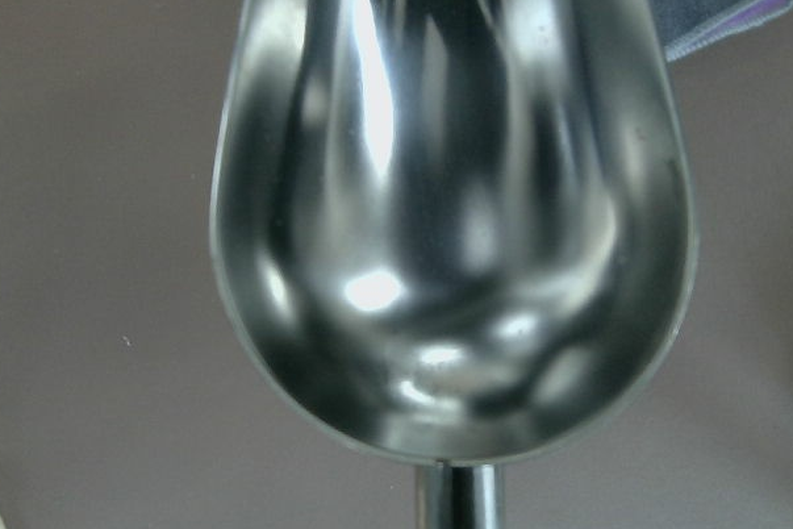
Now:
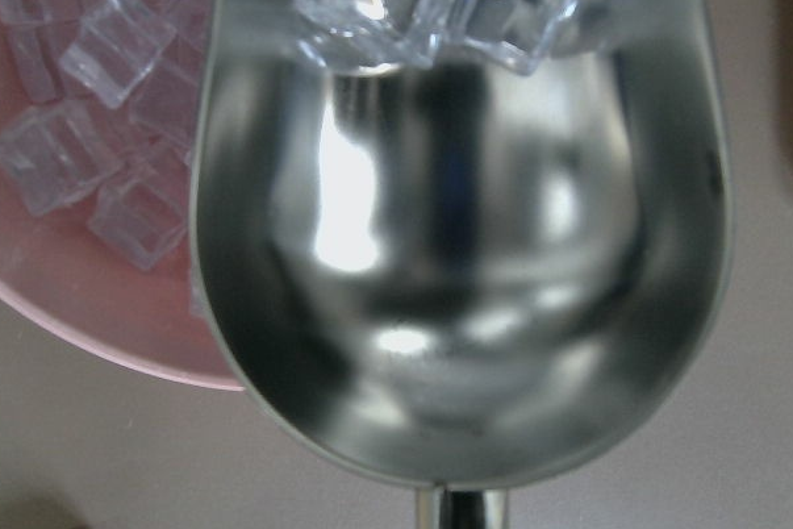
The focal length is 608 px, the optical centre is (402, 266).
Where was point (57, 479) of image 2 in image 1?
out of view
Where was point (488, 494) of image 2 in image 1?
moved
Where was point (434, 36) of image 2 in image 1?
out of view
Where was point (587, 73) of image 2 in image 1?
out of view
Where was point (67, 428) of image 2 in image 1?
out of view
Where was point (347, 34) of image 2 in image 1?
out of view
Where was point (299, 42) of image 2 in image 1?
out of view
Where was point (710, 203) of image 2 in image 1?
moved
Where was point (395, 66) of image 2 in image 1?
out of view
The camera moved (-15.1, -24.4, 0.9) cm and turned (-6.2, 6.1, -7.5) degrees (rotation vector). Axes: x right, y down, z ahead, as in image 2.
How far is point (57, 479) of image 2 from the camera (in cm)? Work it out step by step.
Match in image 1: out of view, so can't triangulate
Depth ≈ 25.1 cm
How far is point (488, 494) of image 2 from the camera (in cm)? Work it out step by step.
Match in image 1: it moved, so can't triangulate
Depth ≈ 10.5 cm
